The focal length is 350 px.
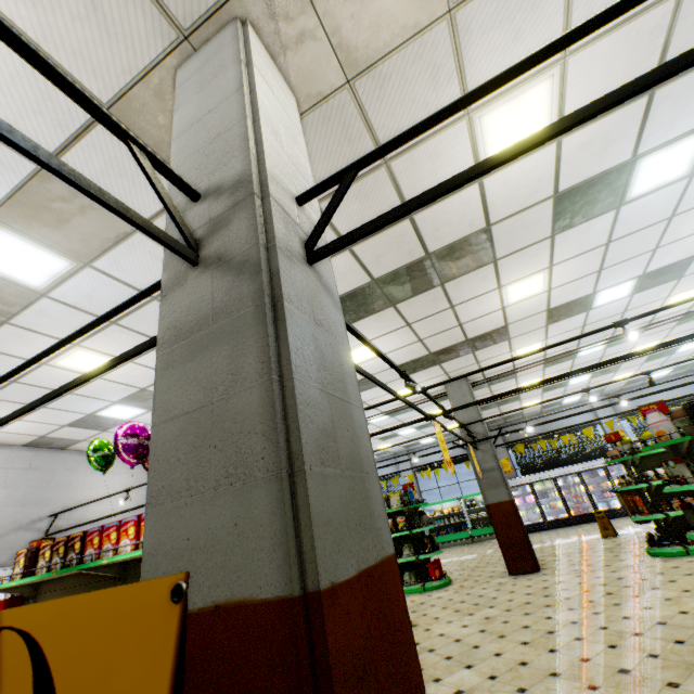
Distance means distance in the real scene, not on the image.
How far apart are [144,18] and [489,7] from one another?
8.36 feet

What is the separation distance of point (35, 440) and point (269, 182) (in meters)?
10.4

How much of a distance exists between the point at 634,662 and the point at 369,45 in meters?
6.20

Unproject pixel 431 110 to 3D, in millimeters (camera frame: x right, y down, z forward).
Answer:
(799, -2254, 3301)

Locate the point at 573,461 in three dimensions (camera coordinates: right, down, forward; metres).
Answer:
(10.67, 5.40, 16.38)

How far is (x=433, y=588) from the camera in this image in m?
8.43

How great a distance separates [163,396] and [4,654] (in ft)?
2.85

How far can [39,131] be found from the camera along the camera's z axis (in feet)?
9.37

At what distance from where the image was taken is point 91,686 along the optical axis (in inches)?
20.0

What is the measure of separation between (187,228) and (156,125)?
2.08m

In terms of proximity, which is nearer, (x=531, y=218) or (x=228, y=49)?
(x=228, y=49)

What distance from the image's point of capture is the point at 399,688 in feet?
3.56

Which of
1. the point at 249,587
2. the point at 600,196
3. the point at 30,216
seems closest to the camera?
the point at 249,587

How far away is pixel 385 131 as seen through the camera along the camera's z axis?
3.40 m

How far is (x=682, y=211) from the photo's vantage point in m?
5.41

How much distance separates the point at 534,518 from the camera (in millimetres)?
16031

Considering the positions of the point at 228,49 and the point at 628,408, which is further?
the point at 628,408

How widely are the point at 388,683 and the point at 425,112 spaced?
401cm

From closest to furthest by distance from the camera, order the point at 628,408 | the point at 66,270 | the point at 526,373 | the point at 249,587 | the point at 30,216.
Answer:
the point at 249,587 < the point at 30,216 < the point at 66,270 < the point at 526,373 < the point at 628,408

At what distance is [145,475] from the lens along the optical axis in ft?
36.6

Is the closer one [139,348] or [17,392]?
[139,348]

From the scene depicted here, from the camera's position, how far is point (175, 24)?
2.44 m

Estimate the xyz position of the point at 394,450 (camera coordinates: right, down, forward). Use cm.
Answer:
(263, 577, 1933)
